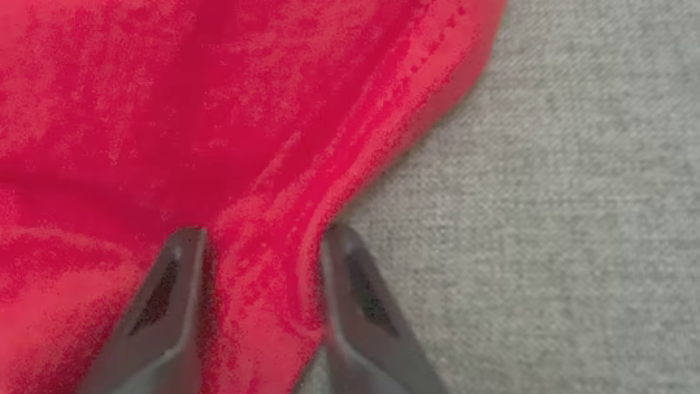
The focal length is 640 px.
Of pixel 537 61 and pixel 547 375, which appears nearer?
pixel 547 375

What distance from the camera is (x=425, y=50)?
0.367ft

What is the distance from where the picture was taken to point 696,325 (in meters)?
0.09

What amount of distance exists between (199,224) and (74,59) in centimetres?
3.3

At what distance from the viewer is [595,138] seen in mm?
109

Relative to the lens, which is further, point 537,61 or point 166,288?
point 537,61

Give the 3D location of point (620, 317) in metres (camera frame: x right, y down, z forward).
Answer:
(0.038, 0.017, 0.093)

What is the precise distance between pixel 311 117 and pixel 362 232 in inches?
0.85

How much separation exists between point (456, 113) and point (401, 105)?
0.46 inches

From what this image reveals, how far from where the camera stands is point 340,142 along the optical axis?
0.11m

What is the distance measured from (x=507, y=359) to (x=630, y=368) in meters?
0.02

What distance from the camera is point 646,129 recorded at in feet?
0.35

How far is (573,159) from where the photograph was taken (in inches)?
4.21

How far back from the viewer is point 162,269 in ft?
0.30

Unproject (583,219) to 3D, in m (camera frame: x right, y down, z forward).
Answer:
(0.036, 0.004, 0.102)

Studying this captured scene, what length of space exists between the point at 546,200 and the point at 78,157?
75 mm

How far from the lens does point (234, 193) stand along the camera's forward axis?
0.11m

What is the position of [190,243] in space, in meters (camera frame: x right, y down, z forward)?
(-0.025, 0.007, 0.097)

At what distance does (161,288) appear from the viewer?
3.51 inches

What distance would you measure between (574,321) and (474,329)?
0.01 meters
